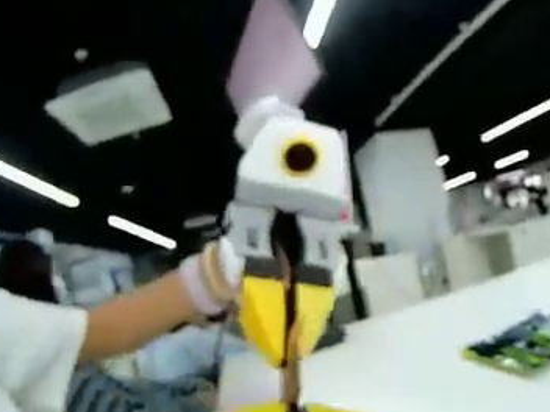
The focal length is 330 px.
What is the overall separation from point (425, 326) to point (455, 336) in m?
0.080

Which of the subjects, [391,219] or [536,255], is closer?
[536,255]

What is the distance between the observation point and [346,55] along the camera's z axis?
3122 mm

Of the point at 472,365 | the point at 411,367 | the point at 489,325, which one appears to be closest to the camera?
the point at 472,365

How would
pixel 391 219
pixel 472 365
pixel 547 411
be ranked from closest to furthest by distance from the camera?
pixel 547 411 < pixel 472 365 < pixel 391 219

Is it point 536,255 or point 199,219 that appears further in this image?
point 199,219

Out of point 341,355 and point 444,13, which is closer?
point 341,355

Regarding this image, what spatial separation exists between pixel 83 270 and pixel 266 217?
500.5 cm

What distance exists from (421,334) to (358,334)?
4.54 inches

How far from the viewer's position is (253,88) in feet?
3.403

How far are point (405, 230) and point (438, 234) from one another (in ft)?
1.435

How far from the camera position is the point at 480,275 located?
2866 mm

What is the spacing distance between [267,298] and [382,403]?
0.172 m

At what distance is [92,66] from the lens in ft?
7.277

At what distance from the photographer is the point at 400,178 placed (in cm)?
422.9

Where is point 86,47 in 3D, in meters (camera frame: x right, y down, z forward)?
(-1.413, -1.247, 2.009)

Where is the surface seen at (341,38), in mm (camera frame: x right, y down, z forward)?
(590, -1629, 2849)

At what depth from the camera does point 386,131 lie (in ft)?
14.835

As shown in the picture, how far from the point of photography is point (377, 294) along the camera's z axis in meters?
1.889

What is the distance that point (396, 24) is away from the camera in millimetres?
2663

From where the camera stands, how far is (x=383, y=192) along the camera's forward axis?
165.37 inches

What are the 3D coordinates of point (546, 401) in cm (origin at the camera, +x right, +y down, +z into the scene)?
(19.6, 13.3, 14.7)

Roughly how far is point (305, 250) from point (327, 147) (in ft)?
0.244
